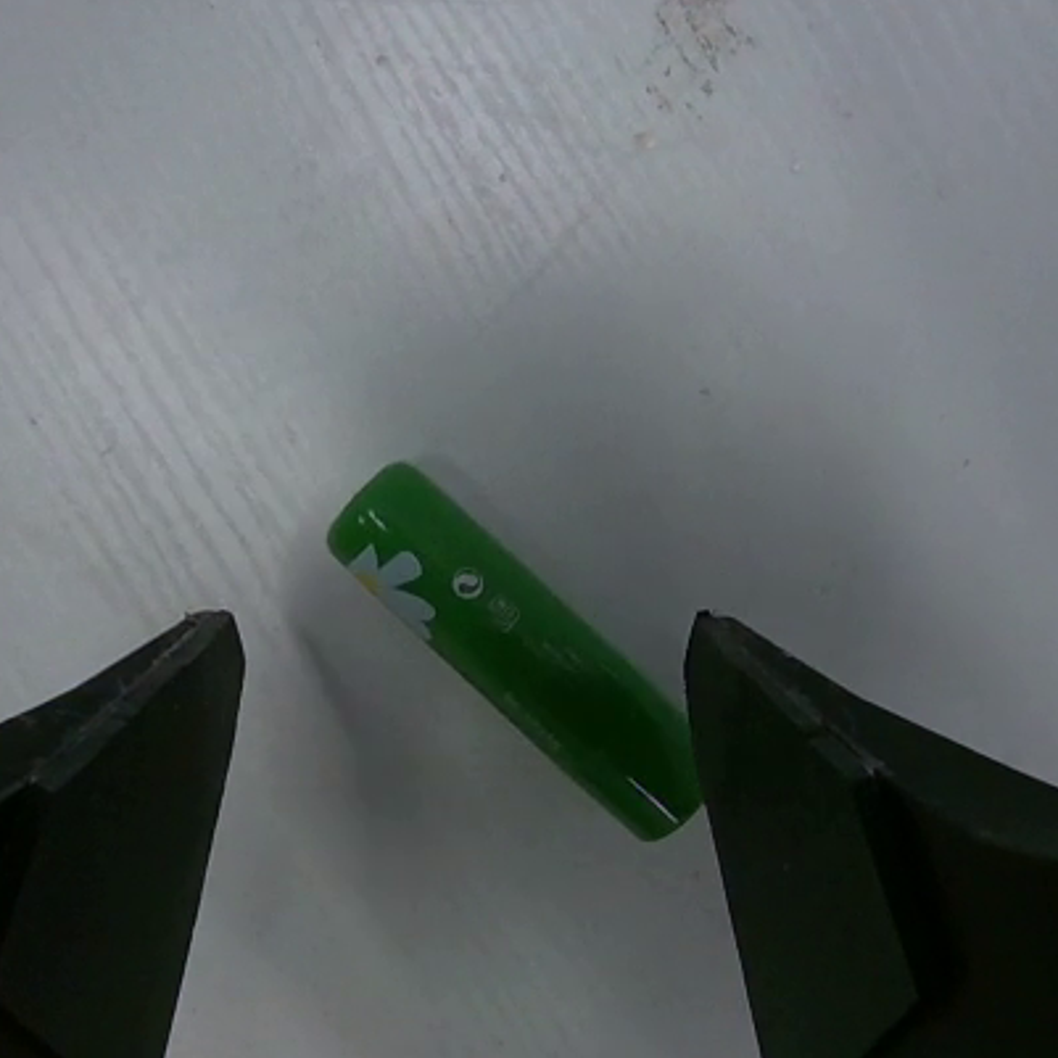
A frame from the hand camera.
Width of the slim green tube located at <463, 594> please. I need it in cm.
1.8 centimetres
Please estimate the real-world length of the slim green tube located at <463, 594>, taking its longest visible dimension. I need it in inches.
2.7 inches
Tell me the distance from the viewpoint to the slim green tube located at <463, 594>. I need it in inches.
5.9 inches
